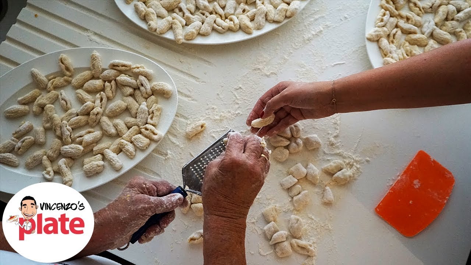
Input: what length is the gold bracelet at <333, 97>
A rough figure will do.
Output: 52 millimeters
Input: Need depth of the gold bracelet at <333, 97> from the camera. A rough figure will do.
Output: 719 millimeters
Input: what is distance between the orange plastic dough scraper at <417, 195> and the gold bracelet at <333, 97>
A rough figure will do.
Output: 220 millimeters
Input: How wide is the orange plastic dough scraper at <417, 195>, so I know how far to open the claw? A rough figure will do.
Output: 90 millimeters
